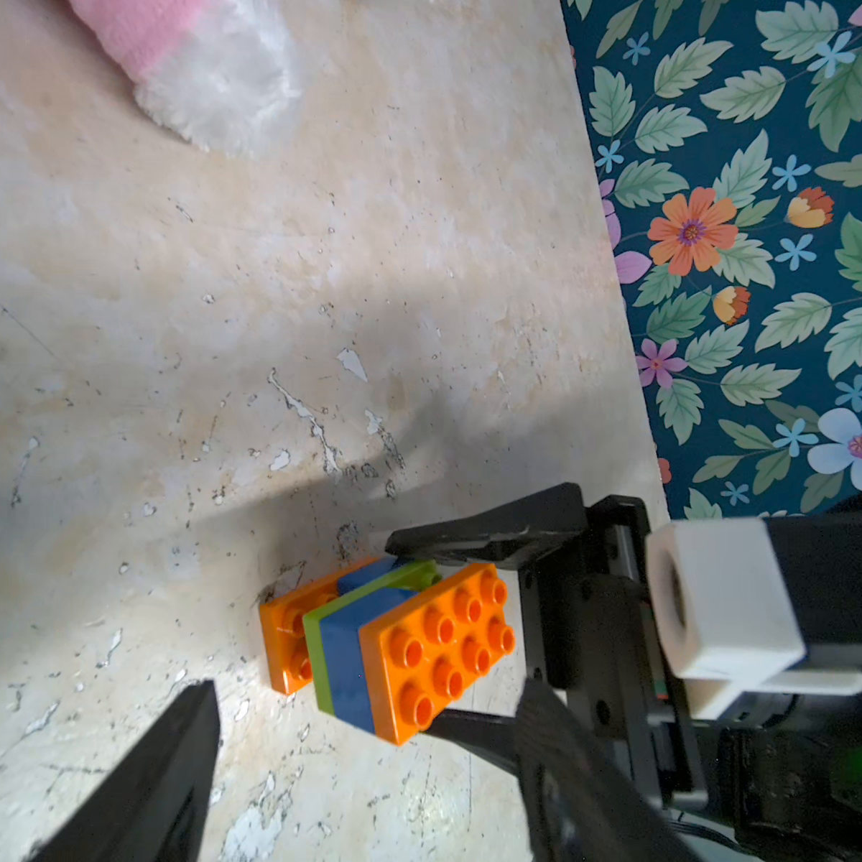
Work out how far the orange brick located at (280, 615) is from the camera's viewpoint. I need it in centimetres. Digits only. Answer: 18.1
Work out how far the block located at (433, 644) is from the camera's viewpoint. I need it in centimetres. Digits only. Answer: 14.7
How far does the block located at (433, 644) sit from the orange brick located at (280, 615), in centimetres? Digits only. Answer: 6.4
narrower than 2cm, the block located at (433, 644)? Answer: no
